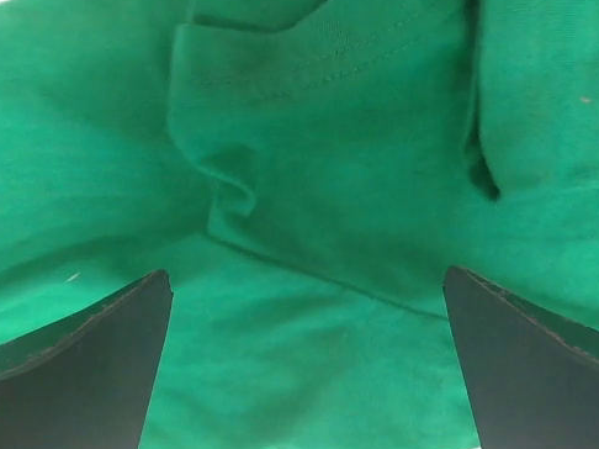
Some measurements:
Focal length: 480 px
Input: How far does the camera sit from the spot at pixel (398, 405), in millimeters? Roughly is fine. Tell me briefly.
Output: Around 194 mm.
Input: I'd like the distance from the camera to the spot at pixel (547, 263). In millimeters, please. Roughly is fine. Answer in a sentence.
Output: The depth is 167 mm.
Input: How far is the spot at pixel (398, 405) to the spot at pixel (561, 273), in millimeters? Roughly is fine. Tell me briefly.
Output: Close to 82 mm.
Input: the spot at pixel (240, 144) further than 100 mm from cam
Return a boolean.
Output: True
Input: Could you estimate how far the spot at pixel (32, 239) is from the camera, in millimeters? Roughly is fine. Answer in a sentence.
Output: Its depth is about 182 mm.
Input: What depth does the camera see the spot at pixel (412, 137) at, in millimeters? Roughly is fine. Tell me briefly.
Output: 158 mm.
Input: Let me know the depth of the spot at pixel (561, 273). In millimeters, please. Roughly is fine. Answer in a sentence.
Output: I'd estimate 167 mm.
